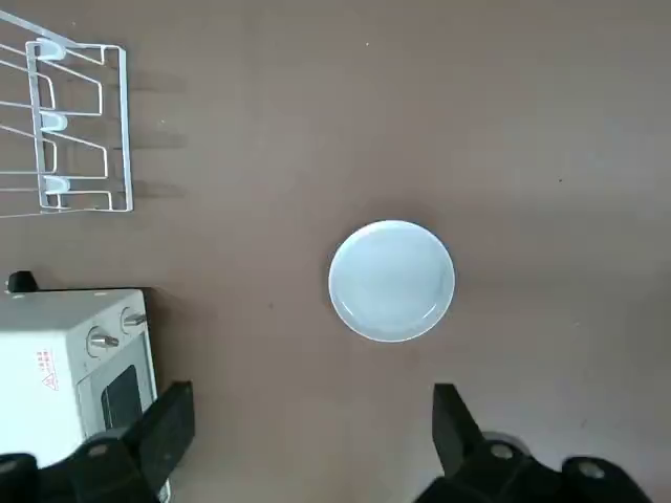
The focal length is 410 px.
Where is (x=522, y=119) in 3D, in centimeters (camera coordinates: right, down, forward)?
(26.2, -19.4, 57.0)

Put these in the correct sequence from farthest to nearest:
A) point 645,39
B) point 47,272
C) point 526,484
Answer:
1. point 47,272
2. point 645,39
3. point 526,484

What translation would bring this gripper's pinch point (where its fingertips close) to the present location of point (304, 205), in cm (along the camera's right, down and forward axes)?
(-4.0, -12.7, 44.7)

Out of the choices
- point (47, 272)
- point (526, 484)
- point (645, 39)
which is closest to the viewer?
point (526, 484)

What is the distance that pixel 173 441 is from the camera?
0.124m

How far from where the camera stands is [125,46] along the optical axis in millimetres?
567

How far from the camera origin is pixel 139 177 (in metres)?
0.601

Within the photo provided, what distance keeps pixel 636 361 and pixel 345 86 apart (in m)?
0.615

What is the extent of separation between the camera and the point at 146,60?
570 mm

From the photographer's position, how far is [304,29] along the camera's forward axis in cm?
55.7

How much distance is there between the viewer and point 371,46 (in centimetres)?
55.8

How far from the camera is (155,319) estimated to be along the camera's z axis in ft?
2.110

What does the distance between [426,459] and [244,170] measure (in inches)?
21.74

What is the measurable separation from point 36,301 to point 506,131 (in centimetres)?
70.3

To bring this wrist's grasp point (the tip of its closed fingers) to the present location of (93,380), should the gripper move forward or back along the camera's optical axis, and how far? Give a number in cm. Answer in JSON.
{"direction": "forward", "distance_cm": 32.1}

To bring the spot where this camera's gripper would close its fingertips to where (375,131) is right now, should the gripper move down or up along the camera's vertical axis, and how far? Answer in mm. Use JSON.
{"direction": "up", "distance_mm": 230}

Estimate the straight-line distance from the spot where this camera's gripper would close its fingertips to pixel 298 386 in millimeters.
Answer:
530

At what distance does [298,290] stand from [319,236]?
0.298ft

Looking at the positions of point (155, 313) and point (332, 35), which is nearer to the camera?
point (332, 35)

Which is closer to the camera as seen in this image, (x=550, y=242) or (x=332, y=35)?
(x=332, y=35)

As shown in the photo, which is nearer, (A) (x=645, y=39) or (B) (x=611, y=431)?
(A) (x=645, y=39)

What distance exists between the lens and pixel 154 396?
633 mm

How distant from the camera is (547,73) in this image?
558mm

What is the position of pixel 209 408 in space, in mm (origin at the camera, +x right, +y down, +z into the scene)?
(-212, 250, 671)

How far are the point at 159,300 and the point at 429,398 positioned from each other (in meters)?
0.457

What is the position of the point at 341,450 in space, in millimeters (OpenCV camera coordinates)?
(7, 323, 678)

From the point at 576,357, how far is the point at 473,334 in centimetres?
16.8
